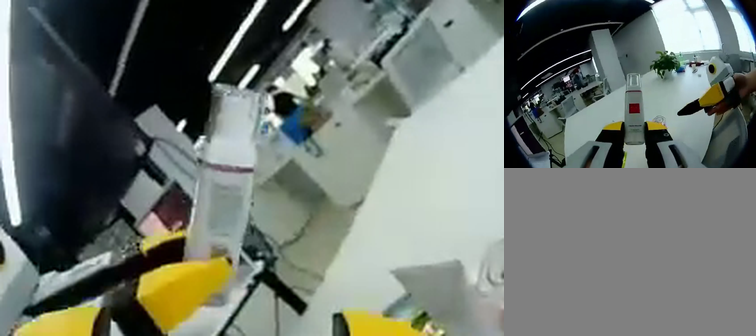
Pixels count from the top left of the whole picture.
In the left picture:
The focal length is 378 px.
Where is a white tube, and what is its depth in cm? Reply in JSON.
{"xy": [442, 310], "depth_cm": 17.8}
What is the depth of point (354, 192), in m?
2.99
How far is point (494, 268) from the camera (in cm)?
14.8
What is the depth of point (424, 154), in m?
0.77
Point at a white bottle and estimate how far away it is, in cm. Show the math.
Position in the image: (225, 172)
Opposite edges: (214, 254), (235, 87)
Apparent size = sqrt((235 - 214)^2 + (254 - 87)^2) = 168 px
Real size: about 8.8 cm
Distance = focal length * real size / apparent size = 378 * 8.8 / 168 = 19.8 cm
